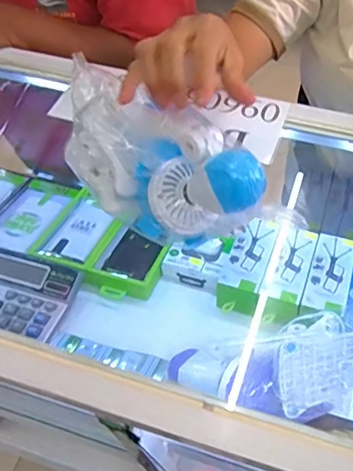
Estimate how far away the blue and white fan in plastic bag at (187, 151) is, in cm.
45.2
